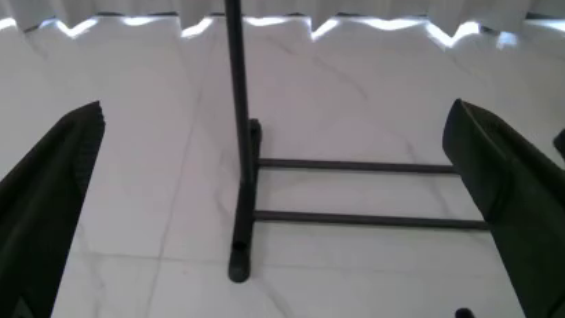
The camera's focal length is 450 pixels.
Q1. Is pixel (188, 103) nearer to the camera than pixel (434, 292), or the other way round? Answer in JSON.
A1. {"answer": "pixel (434, 292)"}

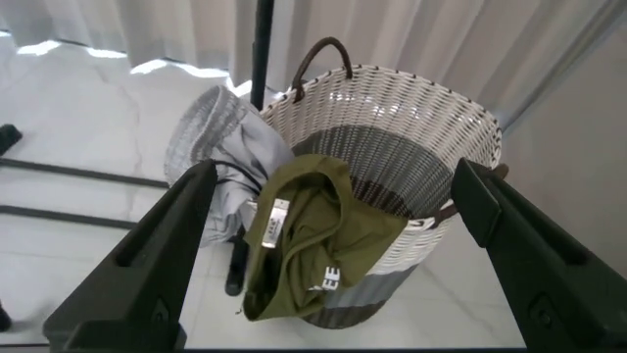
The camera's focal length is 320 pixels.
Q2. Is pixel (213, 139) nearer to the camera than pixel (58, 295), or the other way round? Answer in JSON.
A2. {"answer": "pixel (213, 139)"}

